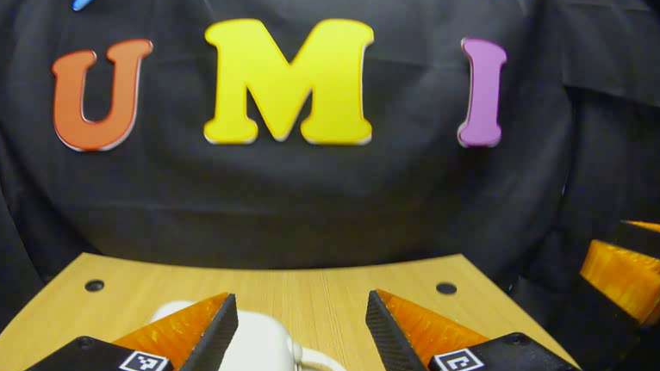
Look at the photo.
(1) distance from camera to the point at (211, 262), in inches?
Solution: Depth: 21.6 inches.
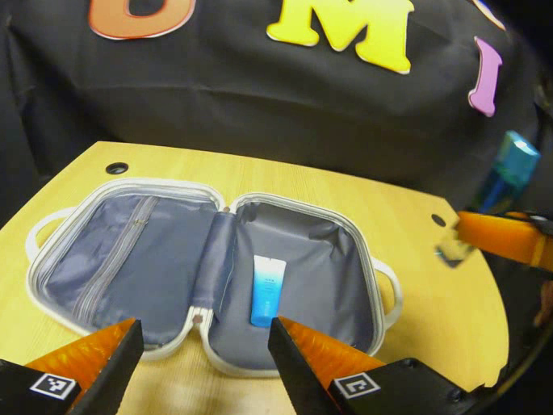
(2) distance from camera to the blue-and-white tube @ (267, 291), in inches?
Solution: Depth: 11.9 inches.
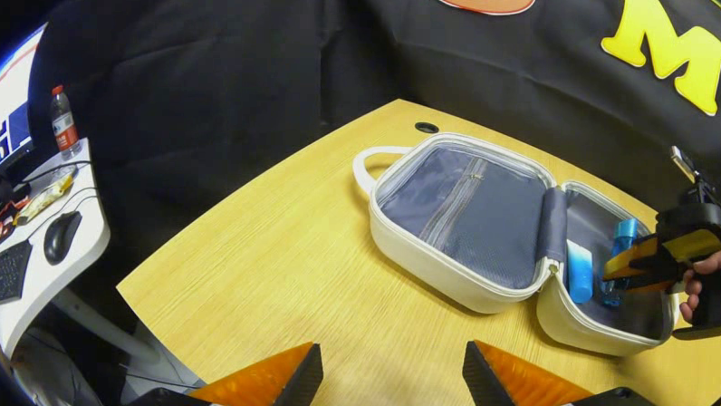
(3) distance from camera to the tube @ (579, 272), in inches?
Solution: Depth: 10.6 inches.
